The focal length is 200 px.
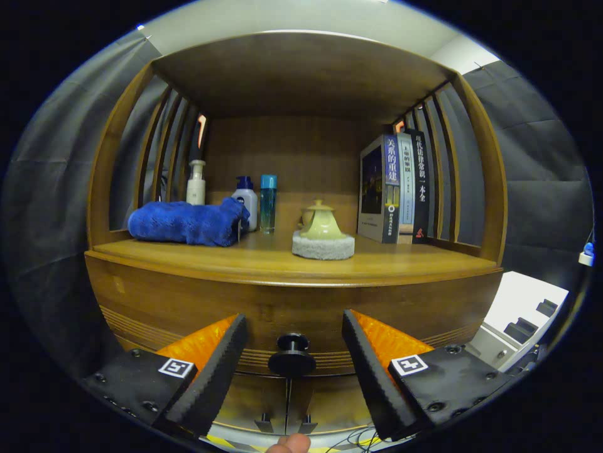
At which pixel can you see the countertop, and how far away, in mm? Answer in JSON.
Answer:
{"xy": [291, 261], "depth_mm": 205}

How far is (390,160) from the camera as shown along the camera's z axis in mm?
336

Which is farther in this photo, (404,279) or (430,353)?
(404,279)

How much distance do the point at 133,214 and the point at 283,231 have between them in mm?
343

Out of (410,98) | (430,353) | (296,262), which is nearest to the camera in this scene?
(430,353)

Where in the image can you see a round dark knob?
(292, 355)

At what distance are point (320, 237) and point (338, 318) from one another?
10.8cm

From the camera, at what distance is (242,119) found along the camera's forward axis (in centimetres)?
49.9

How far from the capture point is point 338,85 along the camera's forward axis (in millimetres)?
335

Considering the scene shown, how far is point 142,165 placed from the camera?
0.268 m

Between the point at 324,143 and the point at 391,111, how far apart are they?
225 mm

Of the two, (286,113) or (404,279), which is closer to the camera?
(404,279)

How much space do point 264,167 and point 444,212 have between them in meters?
0.450

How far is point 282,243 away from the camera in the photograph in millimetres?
313

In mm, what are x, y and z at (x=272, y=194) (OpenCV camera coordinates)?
(-67, -84, 459)

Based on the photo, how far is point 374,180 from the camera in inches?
15.84

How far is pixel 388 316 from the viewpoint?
162 millimetres

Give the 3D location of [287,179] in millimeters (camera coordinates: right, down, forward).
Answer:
(-35, -141, 518)

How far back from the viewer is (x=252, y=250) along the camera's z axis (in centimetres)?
25.3

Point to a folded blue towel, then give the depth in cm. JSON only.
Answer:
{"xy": [187, 221], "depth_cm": 24.0}
